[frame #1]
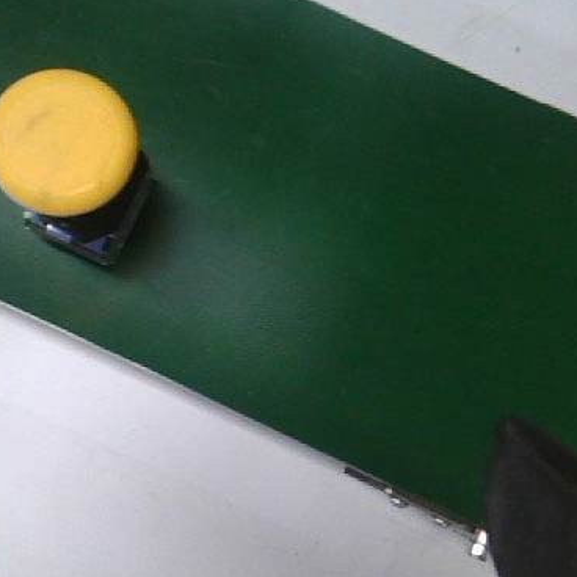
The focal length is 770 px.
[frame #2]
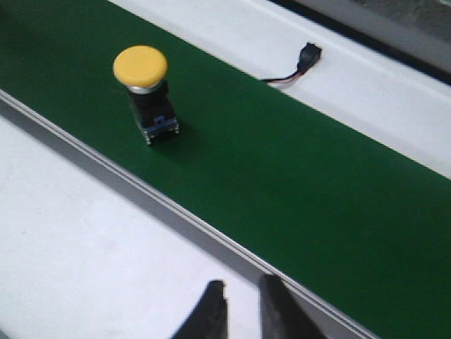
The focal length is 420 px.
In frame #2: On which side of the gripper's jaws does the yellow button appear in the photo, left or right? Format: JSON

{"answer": "left"}

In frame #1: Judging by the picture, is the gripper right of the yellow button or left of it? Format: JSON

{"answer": "right"}

